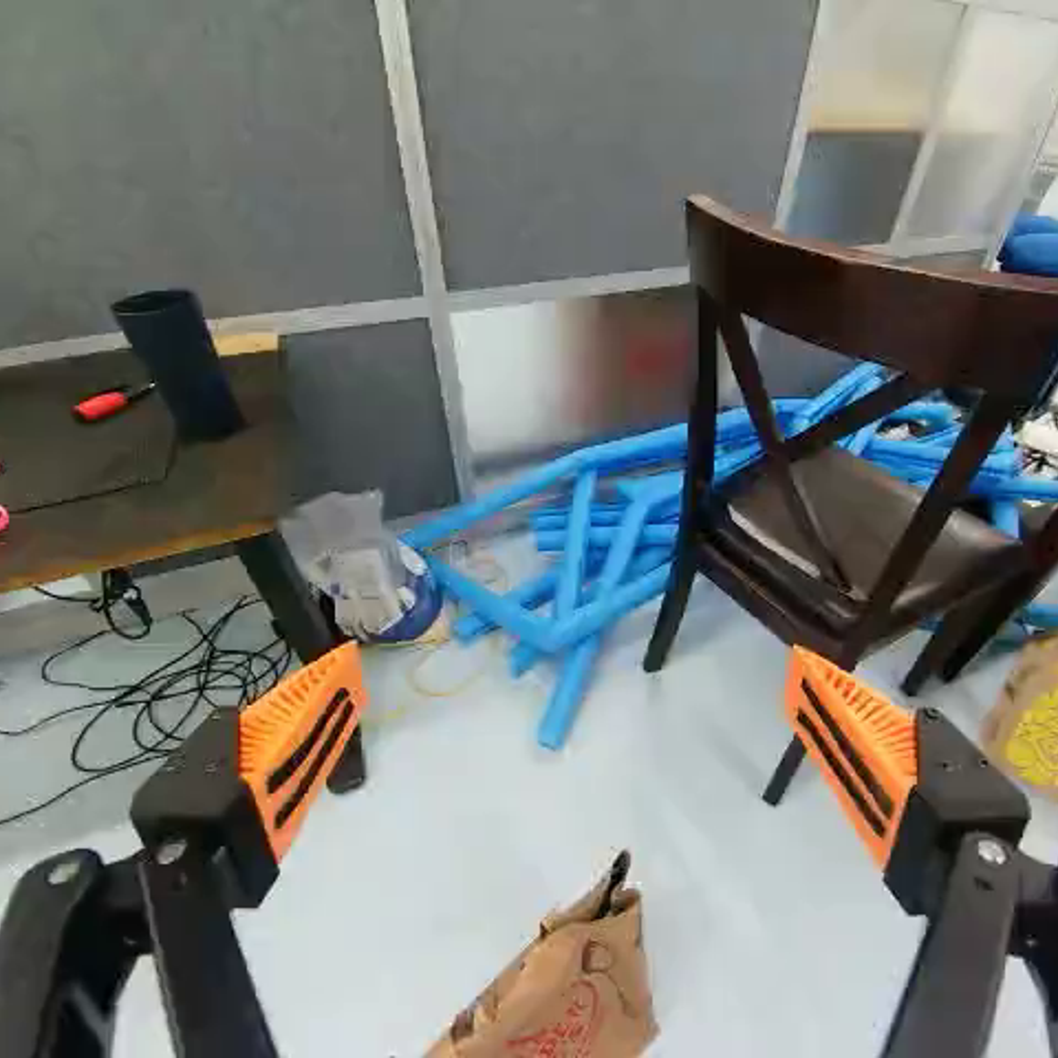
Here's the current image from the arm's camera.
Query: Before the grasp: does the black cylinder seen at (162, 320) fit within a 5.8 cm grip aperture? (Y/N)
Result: N
